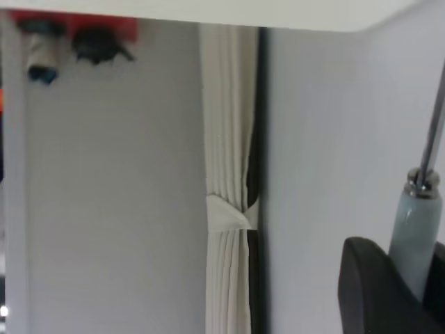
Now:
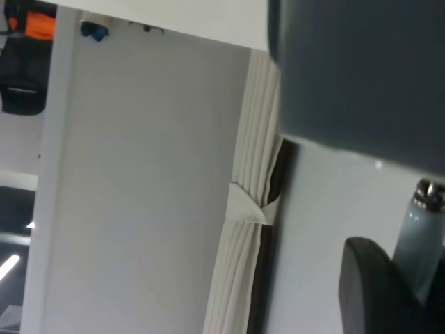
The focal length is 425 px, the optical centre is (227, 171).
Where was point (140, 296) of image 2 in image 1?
out of view
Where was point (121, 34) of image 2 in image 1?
[71, 73]
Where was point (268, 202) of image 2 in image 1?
[248, 205]
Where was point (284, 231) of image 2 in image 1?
[270, 230]
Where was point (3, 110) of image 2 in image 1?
out of view
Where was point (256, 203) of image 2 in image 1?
[237, 209]
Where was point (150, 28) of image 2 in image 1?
[99, 60]
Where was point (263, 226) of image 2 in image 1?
[248, 231]
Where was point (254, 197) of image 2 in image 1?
[234, 203]
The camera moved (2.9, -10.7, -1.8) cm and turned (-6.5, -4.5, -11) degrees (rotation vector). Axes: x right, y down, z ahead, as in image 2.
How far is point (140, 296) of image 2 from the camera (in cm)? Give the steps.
In image 1: out of view, so can't triangulate
Depth ≈ 149.6 cm
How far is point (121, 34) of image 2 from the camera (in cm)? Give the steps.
In image 1: (71, 73)
Lens distortion: small
Without the rotation = (71, 73) rotated by (6.5, 4.5, 11) degrees = (129, -2)
Disparity in y = -2 - 34 = -36 px
Pixels from centre = -2 - 171 = -173 px
Depth = (focal length × move down - pixels from centre × move ahead) / disparity = (425 × (-10.7) - (-173) × (-1.8)) / (-36) = (-4547.5 - 311.4) / (-36) = -4858.9 / (-36) = 135.0 cm
